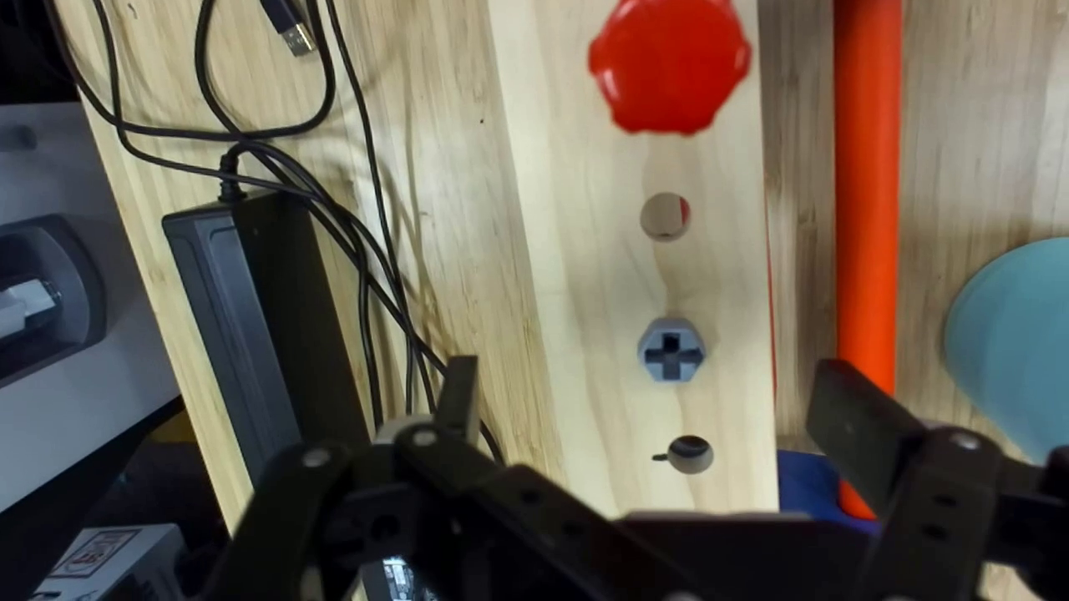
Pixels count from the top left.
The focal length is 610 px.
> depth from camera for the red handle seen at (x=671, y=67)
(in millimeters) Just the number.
91
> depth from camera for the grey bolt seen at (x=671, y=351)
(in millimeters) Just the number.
185
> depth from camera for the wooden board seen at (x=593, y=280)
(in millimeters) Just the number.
186
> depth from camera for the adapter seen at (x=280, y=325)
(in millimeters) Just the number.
298
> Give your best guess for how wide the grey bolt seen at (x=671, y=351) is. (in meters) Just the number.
0.019
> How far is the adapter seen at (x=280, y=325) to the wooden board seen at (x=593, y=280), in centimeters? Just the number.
18.1
